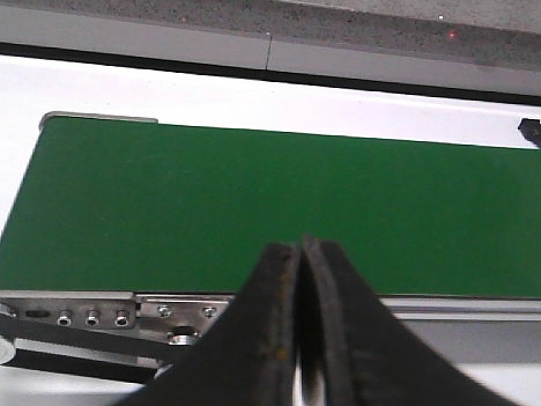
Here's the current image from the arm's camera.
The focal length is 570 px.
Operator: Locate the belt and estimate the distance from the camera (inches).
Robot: x=318, y=208, 15 inches
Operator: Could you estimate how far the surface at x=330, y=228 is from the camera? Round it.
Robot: 15 inches
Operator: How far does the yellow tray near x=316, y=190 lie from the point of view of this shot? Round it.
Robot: Not in frame
